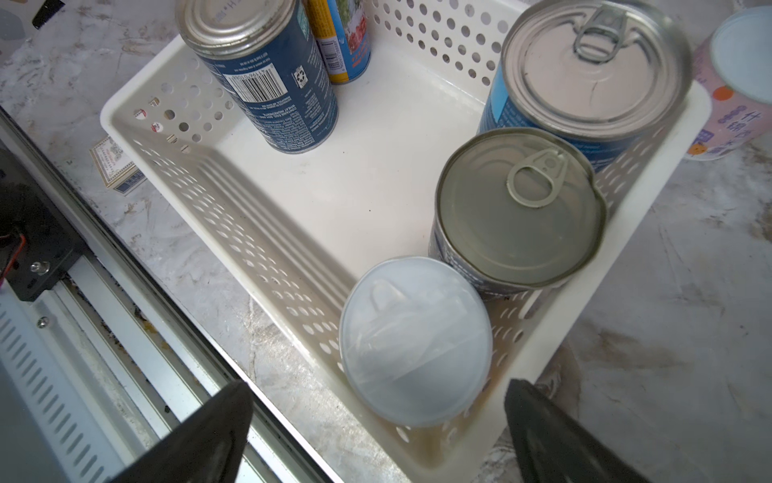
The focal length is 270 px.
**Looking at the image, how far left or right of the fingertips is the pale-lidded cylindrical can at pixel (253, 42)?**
Roughly 8.3cm to the left.

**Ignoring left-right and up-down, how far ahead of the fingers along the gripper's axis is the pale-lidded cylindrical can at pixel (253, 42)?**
About 14.5cm along the axis.

